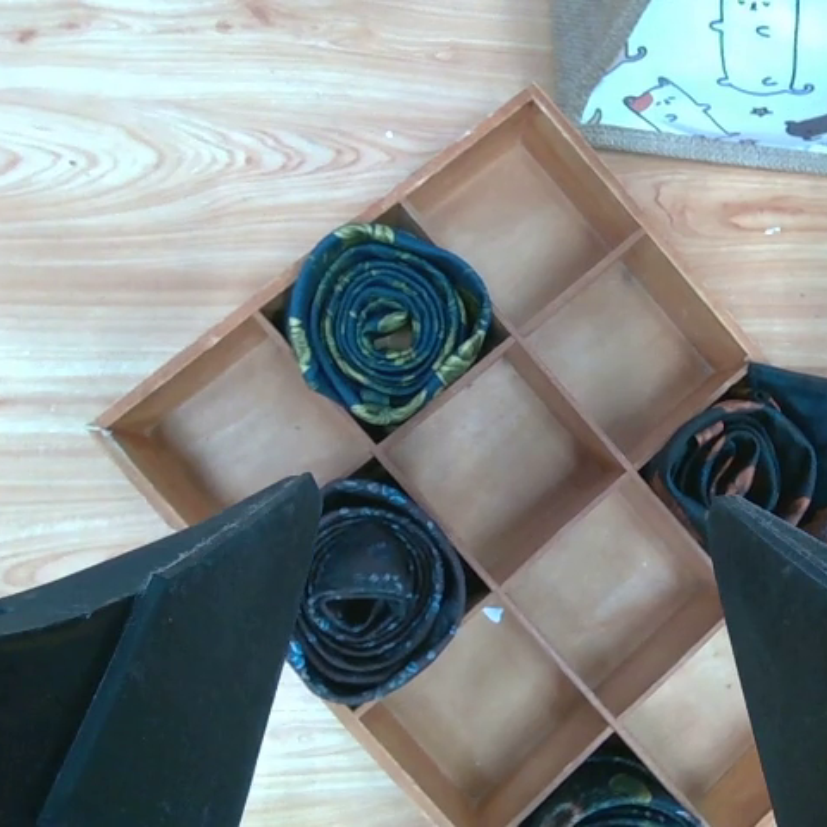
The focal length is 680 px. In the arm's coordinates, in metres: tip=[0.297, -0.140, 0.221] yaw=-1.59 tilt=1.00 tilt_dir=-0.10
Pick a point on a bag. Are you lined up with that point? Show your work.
Bag: at (764, 78)
Where the gripper would land if lowered straight down: (463, 503)
Offset right in the image ~ 0.125 m
Offset up in the image ~ 0.194 m
Image right, in the arm's axes = (cos(yaw), sin(yaw)) = (cos(-1.59), sin(-1.59)) = (-0.019, -1.000)
Image up, in the arm's axes = (-sin(yaw), cos(yaw)) = (1.000, -0.019)
Move = offset right * image right + offset up * image up = 0.125 * (-0.019, -1.000) + 0.194 * (1.000, -0.019) = (0.192, -0.129) m
New position = tip + move = (0.297, -0.140) + (0.192, -0.129) = (0.489, -0.269) m
Length of the move = sqrt(0.192**2 + (-0.129)**2) = 0.231 m
Lined up (within 0.02 m)? 0.231 >= 0.02, so no
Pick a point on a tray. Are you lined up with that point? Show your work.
Tray: at (497, 457)
Where the gripper would land if lowered straight down: (463, 503)
Offset right in the image ~ 0.018 m
Offset up in the image ~ 0.024 m
Image right, in the arm's axes = (cos(yaw), sin(yaw)) = (cos(-1.59), sin(-1.59)) = (-0.019, -1.000)
Image up, in the arm's axes = (-sin(yaw), cos(yaw)) = (1.000, -0.019)
Move = offset right * image right + offset up * image up = 0.018 * (-0.019, -1.000) + 0.024 * (1.000, -0.019) = (0.024, -0.018) m
New position = tip + move = (0.297, -0.140) + (0.024, -0.018) = (0.321, -0.158) m
Length of the move = sqrt(0.024**2 + (-0.018)**2) = 0.030 m
Lined up (within 0.02 m)? 0.030 >= 0.02, so no
